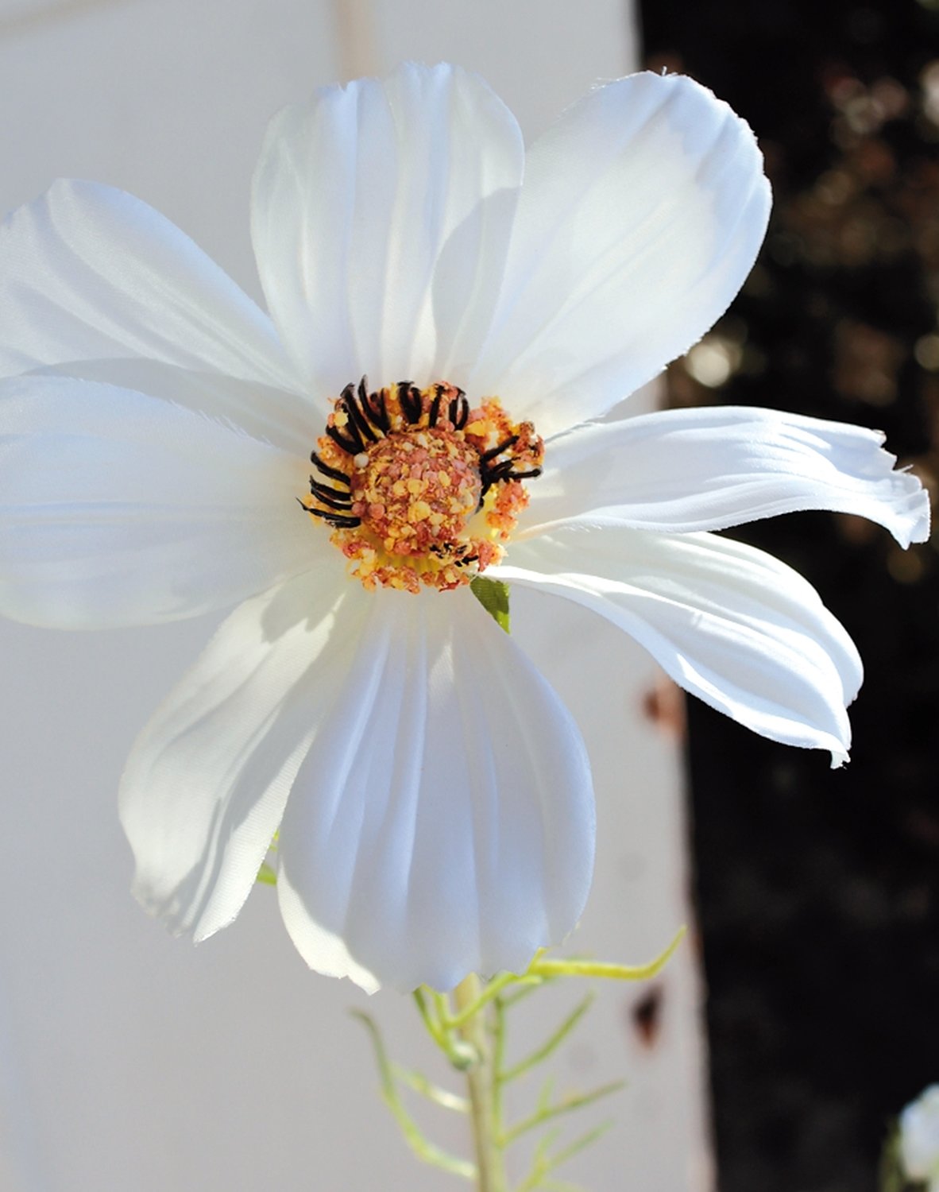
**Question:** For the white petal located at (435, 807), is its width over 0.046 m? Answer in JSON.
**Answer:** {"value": false}

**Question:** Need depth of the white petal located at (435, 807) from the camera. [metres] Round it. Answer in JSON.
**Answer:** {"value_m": 0.14}

